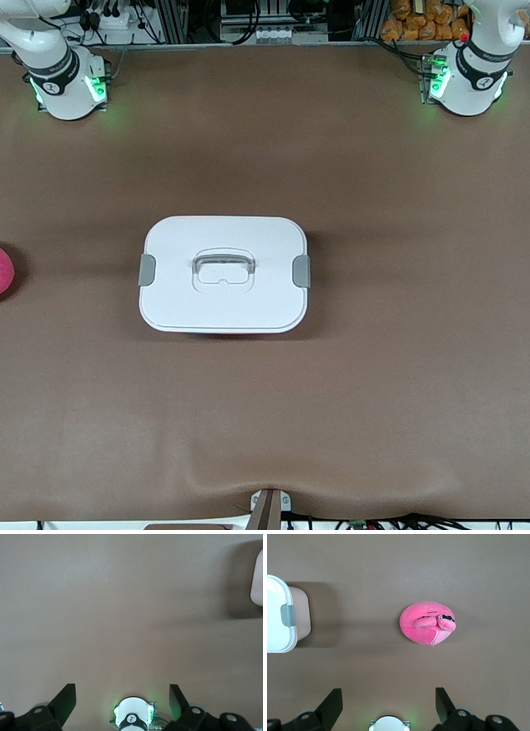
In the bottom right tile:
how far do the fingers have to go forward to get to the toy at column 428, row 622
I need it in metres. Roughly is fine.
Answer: 0.28 metres
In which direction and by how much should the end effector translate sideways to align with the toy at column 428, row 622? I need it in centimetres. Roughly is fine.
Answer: right by 9 centimetres
